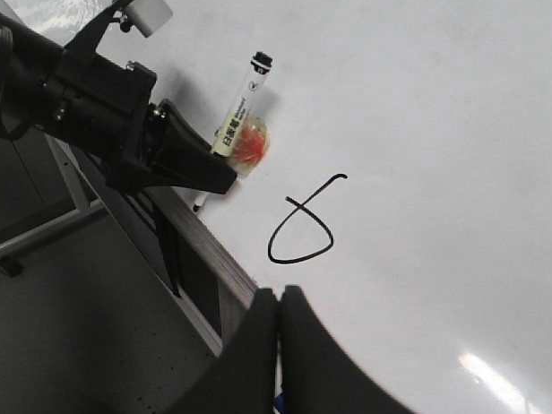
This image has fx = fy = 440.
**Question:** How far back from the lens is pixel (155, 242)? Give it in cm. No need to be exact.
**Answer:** 67

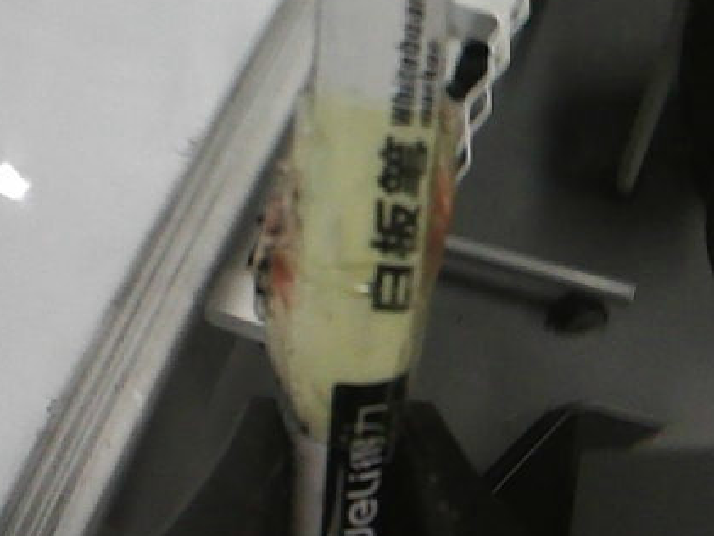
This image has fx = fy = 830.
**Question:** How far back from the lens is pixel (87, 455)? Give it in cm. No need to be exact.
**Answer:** 18

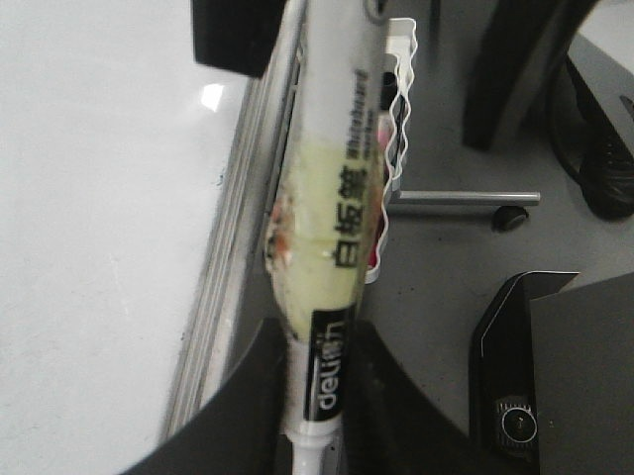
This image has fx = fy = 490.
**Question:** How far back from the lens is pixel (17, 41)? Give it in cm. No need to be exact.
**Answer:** 19

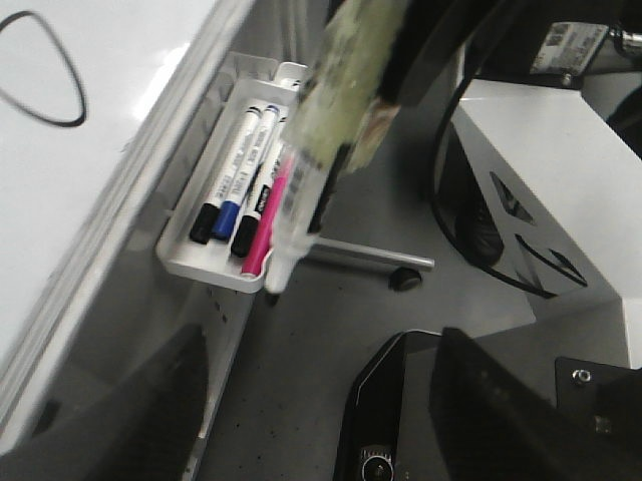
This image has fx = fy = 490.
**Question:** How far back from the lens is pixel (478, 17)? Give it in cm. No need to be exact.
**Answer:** 14

